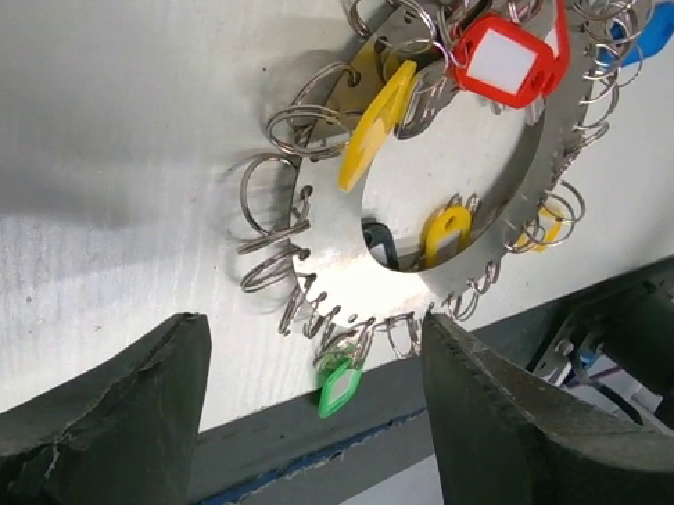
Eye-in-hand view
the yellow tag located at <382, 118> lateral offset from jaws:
right by 18 mm
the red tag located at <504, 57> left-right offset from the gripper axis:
right by 60 mm
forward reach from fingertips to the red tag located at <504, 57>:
87 mm
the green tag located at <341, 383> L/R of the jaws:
right
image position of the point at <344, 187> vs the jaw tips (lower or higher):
higher
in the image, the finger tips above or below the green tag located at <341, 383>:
above
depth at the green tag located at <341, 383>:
269 mm
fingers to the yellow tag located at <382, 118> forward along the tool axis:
46 mm
